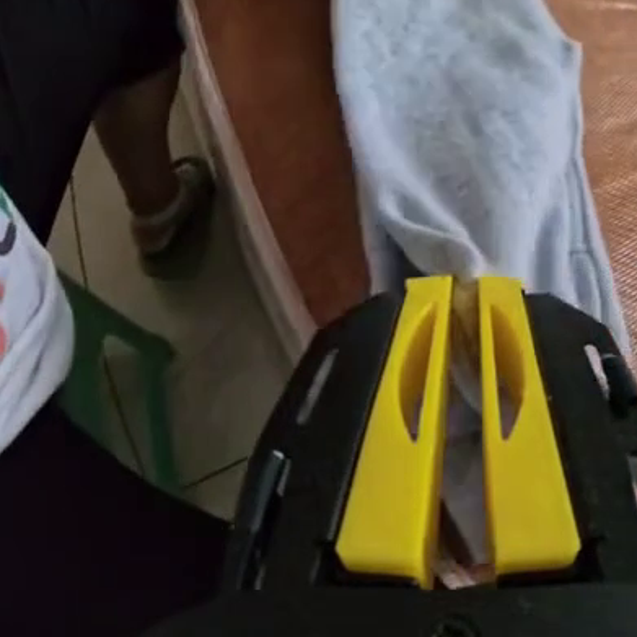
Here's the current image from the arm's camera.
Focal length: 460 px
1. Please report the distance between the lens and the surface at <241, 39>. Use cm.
37.5 cm
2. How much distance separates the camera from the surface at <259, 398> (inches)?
31.3 in
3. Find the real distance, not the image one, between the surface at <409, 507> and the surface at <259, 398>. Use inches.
29.2 in
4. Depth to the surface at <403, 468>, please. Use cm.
7.4 cm
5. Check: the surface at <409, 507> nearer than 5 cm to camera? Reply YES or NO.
NO
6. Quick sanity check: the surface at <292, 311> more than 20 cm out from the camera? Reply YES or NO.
YES
